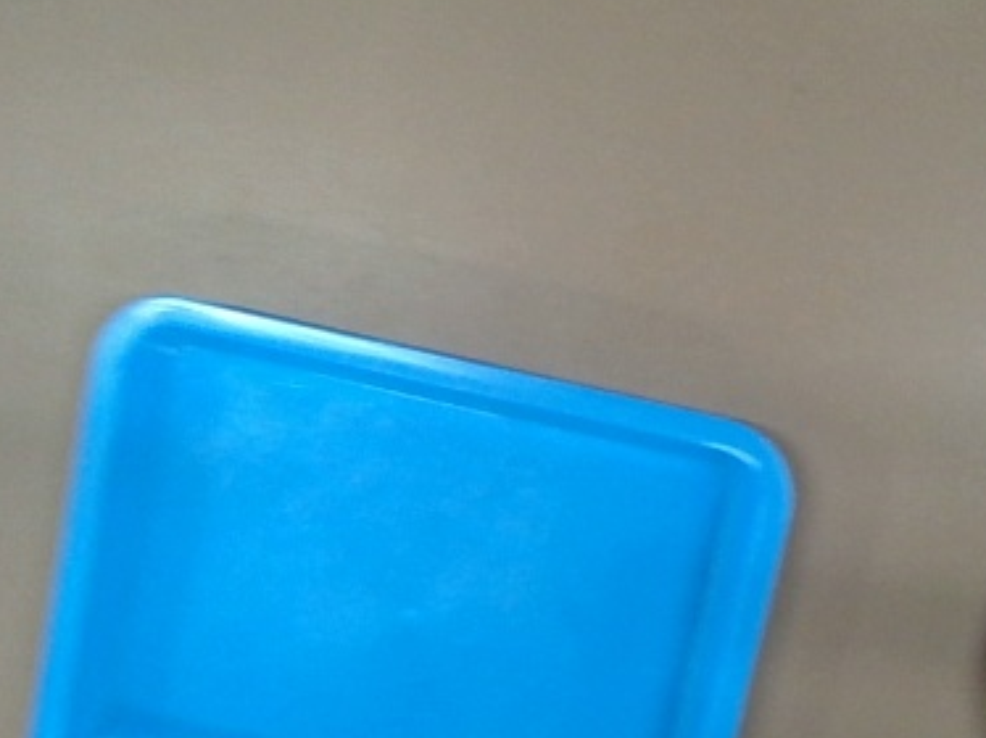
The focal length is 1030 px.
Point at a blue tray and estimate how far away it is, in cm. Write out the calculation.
Pixel: (449, 591)
Endpoints: (64, 542), (744, 702)
Span in the image = sqrt((744 - 64)^2 + (702 - 542)^2) = 699 px
Actual span: about 33.7 cm
Distance from the camera = focal length * actual span / span in the image = 1030 * 33.7 / 699 = 49.7 cm
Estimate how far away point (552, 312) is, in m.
0.495
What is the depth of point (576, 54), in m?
0.483
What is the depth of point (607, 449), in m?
0.500
